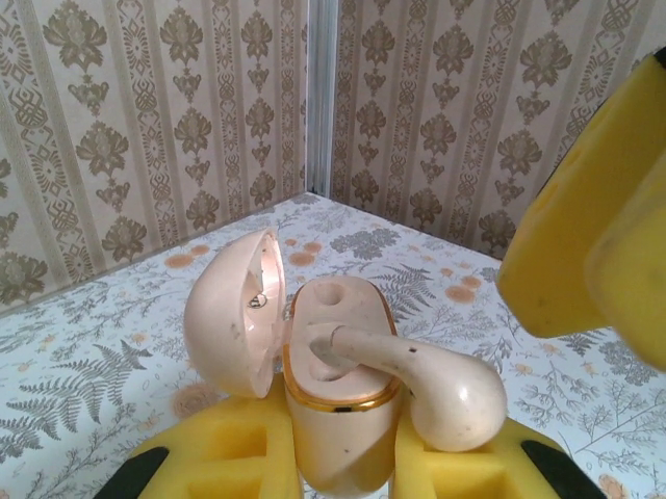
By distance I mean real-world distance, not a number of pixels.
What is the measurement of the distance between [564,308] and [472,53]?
0.65m

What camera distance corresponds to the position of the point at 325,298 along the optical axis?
4.15 inches

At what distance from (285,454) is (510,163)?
68.1cm

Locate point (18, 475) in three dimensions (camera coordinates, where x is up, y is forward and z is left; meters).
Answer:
(-0.179, 0.319, 0.252)

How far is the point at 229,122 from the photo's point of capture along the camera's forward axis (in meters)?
0.69

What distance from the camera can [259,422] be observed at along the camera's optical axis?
6.7 cm

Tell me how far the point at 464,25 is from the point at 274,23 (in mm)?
315

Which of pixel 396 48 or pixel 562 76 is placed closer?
pixel 562 76

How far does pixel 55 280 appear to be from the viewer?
1.796 ft

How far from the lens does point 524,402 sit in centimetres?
40.9

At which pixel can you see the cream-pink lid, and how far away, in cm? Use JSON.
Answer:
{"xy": [224, 312], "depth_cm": 6.4}

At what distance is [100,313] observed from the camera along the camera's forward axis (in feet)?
1.61

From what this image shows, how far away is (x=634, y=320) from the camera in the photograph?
4.1 centimetres

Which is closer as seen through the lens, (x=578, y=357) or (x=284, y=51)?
(x=578, y=357)

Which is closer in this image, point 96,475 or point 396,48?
point 96,475

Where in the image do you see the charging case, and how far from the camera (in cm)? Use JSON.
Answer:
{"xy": [338, 421], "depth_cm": 6.4}

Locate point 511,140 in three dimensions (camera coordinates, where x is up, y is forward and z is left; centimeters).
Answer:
(17.3, 63.9, -27.7)

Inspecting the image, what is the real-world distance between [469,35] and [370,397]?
690 mm

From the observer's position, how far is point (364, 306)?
9.4cm
